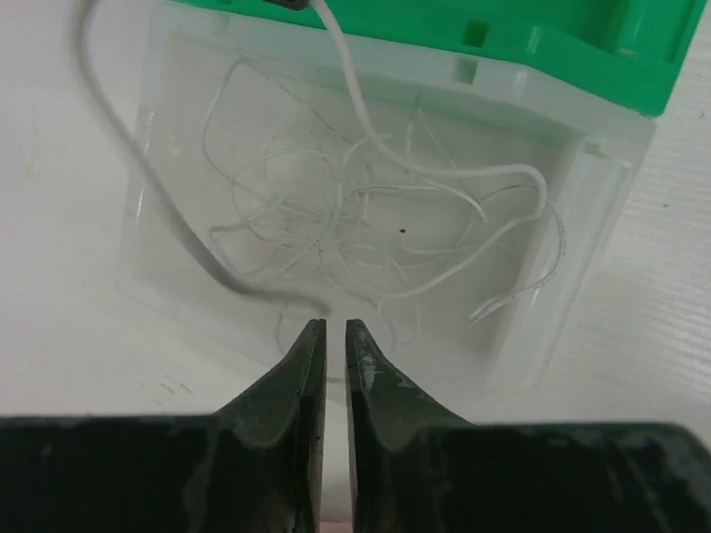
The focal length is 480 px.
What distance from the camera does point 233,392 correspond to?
0.954ft

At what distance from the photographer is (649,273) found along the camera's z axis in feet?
0.636

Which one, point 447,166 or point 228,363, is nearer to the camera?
point 447,166

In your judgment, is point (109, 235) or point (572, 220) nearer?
point (572, 220)

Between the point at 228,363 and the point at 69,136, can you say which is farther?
the point at 69,136

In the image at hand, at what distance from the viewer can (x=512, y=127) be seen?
20.3 cm

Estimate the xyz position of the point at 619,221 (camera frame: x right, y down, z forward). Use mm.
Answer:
(106, -18, 195)

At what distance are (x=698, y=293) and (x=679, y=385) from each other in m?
0.038

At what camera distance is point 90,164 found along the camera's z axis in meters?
0.314

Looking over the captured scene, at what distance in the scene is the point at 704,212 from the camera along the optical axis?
0.603 feet

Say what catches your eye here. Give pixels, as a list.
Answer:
- clear bin [586, 211]

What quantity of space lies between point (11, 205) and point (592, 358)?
40.1cm

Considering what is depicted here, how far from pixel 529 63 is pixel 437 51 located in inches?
1.03

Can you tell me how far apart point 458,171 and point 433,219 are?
2.4 cm

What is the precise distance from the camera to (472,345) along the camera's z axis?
0.227m

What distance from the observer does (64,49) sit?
30.9 cm

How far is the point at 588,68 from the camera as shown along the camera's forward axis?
13.9 cm

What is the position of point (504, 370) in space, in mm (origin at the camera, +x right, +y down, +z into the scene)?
(68, 48, 222)
